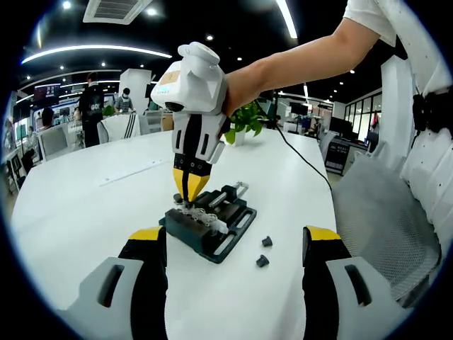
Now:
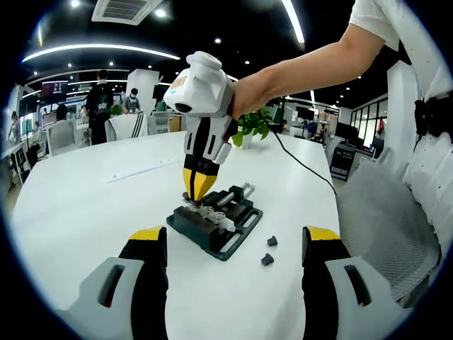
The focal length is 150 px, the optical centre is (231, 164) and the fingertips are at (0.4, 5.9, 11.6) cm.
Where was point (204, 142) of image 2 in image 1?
[196, 141]
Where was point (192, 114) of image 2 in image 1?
[184, 111]
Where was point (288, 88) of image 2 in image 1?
[281, 82]
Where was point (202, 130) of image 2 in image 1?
[193, 128]
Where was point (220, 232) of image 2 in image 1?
[213, 234]
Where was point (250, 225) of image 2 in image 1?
[244, 226]
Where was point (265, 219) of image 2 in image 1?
[259, 219]
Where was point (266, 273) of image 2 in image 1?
[262, 275]
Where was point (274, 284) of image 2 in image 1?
[270, 286]
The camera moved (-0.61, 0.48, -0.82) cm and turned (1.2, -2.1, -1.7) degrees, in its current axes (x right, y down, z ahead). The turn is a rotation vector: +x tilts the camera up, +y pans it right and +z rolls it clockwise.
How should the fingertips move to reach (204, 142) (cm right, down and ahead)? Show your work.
Same point in image 1: (196, 141)
Lens distortion: small
Corrected for the turn = (196, 141) rotated by (-1.2, 2.1, 1.7) degrees = (202, 143)
Shift in x = 202 - 204 = -2 px, too small to triangulate
Estimated depth ~ 22.8 cm
Right of the camera = (x - centre x) * depth / focal length = (204 - 231) * 22.8 / 150 = -4.1 cm
Down from the camera = (y - centre y) * depth / focal length = (142 - 164) * 22.8 / 150 = -3.3 cm
Offset = (right, down, depth) - fingertips = (-4.1, -3.3, 22.8) - (0.4, 5.9, 11.6) = (-4.5, -9.2, 11.2) cm
Is that point where the fingertips would close? no
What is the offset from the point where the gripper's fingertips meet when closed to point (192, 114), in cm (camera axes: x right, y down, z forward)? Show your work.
Same point in image 1: (184, 111)
Lens distortion: small
Corrected for the turn = (184, 111) rotated by (-1.2, 2.1, 1.7) degrees = (192, 114)
Shift in x = 192 - 192 = 0 px, too small to triangulate
Estimated depth ~ 20.5 cm
Right of the camera ~ -5.6 cm
Down from the camera ~ -7.3 cm
Offset = (right, down, depth) - fingertips = (-5.6, -7.3, 20.5) - (0.4, 5.9, 11.6) = (-6.0, -13.2, 8.9) cm
Is that point where the fingertips would close? no
